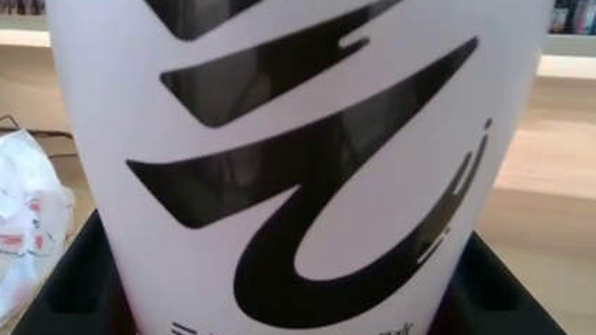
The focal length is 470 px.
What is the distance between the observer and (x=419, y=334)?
0.083m

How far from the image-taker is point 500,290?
0.293 feet

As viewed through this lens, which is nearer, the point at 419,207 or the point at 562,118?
the point at 419,207

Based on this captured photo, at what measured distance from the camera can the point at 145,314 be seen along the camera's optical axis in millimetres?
76

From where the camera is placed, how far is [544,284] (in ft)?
1.399

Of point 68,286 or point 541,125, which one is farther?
point 541,125

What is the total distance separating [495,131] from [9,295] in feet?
1.159

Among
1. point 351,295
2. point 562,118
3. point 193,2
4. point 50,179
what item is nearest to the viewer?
point 193,2

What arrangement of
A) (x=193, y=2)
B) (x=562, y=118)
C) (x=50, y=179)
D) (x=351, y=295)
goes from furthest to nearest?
1. (x=562, y=118)
2. (x=50, y=179)
3. (x=351, y=295)
4. (x=193, y=2)

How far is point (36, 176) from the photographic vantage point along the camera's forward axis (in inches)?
17.09

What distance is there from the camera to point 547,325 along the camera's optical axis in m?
0.081

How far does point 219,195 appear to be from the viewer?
58 millimetres

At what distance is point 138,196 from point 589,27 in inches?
73.46

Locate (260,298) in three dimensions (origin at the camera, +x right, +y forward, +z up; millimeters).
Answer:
(-6, 66, -19)

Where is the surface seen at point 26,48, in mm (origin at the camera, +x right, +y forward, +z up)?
(-394, 633, 173)

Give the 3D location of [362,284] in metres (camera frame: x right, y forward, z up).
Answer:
(0.009, 0.067, -0.017)

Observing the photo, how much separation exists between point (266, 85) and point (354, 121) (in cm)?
1.1

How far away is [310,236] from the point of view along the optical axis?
6.1 cm

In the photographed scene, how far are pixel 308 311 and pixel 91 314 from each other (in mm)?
38

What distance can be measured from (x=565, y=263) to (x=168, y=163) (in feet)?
1.602

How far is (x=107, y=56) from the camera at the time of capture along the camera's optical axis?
0.053 meters
